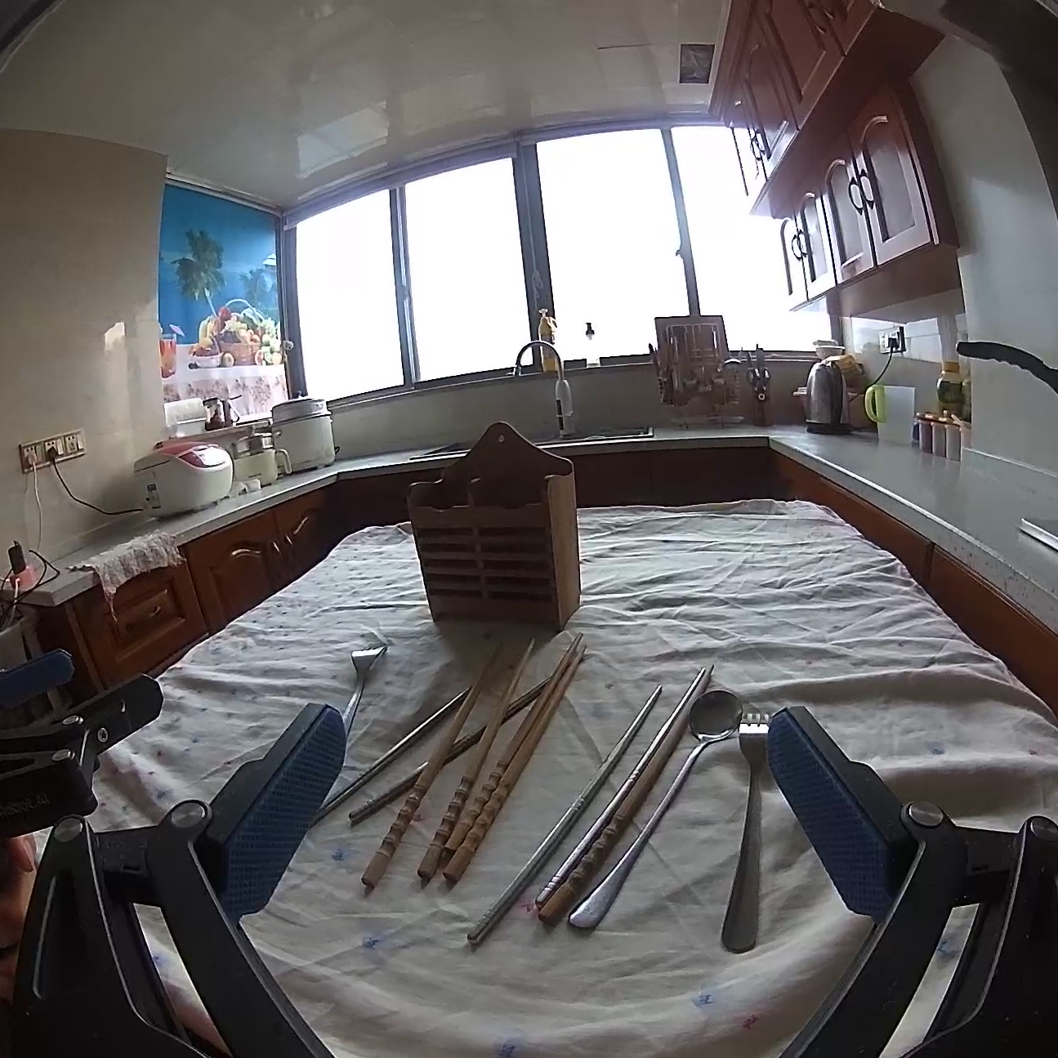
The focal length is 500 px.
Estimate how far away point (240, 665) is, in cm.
40.9
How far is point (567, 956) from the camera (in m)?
0.151
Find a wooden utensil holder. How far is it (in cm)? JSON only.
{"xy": [497, 539], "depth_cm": 42.4}
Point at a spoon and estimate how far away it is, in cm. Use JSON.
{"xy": [675, 785], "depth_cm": 23.7}
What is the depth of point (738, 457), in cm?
130.1
